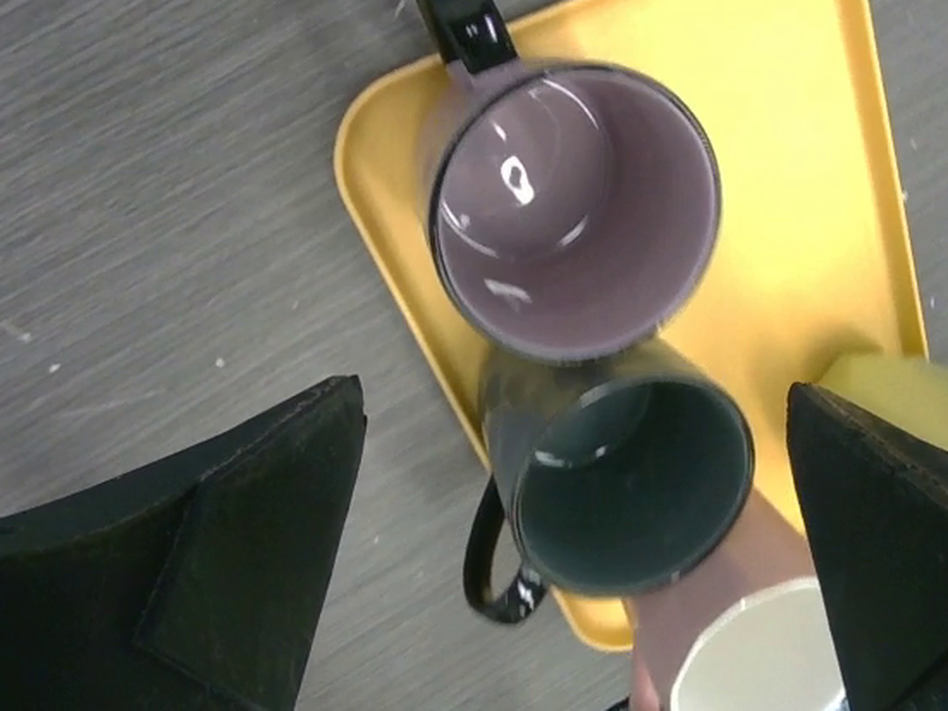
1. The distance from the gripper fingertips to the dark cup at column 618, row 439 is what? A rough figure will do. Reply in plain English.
Approximately 20cm.
